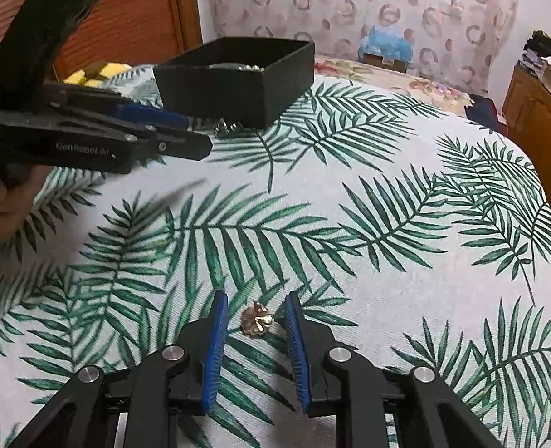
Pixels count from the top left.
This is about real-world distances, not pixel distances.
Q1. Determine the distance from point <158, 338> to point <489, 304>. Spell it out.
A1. nineteen centimetres

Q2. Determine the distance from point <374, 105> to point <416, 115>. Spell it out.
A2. five centimetres

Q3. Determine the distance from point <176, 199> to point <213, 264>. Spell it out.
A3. six centimetres

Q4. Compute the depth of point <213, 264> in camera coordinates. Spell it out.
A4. fifteen centimetres

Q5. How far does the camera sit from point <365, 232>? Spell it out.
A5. sixteen centimetres

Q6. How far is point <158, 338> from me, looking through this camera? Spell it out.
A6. twelve centimetres

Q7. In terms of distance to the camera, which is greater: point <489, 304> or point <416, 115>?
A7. point <416, 115>

